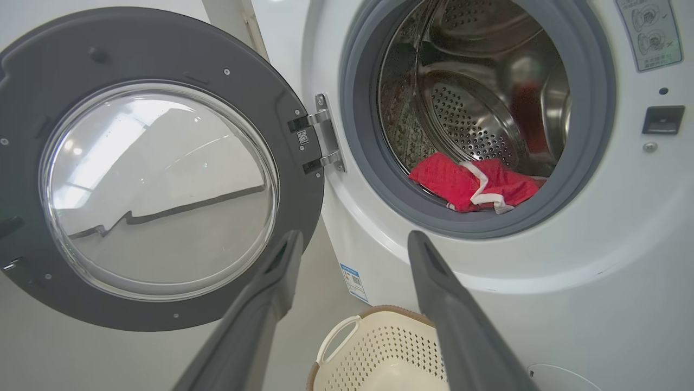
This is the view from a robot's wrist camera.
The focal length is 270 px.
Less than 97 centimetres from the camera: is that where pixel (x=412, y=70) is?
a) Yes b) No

a) Yes

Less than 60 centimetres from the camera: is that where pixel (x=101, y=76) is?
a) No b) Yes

b) Yes

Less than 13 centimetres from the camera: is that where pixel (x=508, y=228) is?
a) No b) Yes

a) No

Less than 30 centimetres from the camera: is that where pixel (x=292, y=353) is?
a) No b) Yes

a) No

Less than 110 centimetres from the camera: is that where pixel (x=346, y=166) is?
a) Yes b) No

a) Yes

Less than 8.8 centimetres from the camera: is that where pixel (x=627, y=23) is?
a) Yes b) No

b) No

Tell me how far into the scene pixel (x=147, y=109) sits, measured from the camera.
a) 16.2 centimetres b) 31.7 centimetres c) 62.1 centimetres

b) 31.7 centimetres

